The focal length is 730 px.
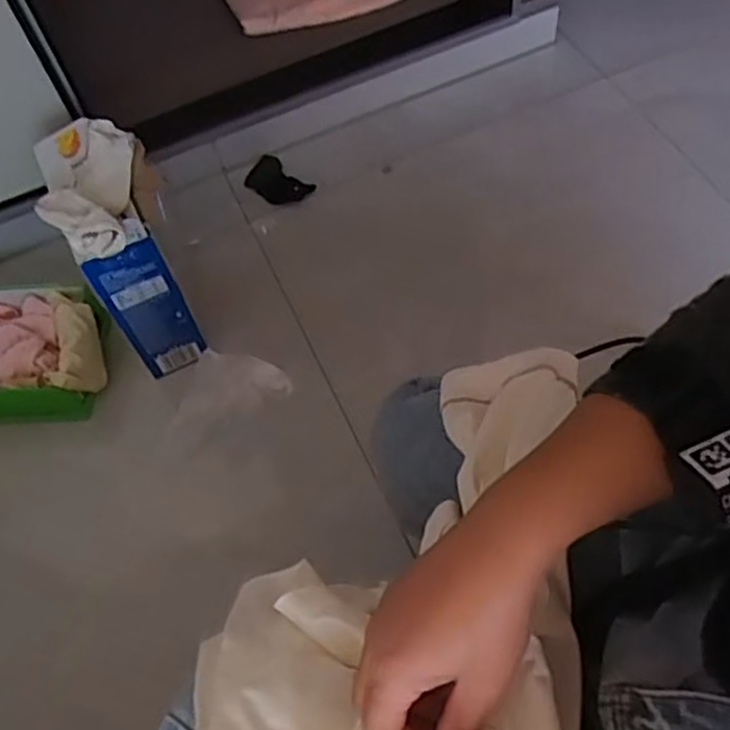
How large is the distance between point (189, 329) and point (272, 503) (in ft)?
1.071

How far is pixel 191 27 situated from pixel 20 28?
70.4cm

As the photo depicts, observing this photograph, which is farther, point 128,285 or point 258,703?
point 128,285

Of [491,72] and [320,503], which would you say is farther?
[491,72]

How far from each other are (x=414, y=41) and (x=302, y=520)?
1070 millimetres

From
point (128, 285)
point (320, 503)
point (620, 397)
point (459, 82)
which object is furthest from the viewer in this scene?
point (459, 82)

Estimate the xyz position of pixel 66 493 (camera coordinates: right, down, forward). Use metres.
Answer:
(-0.577, 0.247, 1.413)

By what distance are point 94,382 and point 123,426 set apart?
119mm

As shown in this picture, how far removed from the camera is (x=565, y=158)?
1655 millimetres

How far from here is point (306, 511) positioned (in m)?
1.217

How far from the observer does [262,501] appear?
3.986 ft

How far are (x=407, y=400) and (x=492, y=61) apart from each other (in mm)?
1218

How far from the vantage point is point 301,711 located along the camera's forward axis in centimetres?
41.7

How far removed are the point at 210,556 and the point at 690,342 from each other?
3.102 feet

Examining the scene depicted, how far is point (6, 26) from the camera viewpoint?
114.2cm

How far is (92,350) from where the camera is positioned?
1.247 metres

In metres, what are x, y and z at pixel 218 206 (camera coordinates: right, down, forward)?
(-0.299, -0.322, 1.491)

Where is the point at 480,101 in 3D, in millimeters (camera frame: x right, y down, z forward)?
(254, -580, 1616)

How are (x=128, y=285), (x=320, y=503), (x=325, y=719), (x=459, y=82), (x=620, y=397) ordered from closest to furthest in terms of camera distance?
(x=620, y=397) < (x=325, y=719) < (x=128, y=285) < (x=320, y=503) < (x=459, y=82)

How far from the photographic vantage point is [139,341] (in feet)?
4.002

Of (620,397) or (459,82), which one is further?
(459,82)

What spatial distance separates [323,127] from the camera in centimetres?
162.8

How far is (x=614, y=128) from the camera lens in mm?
1671
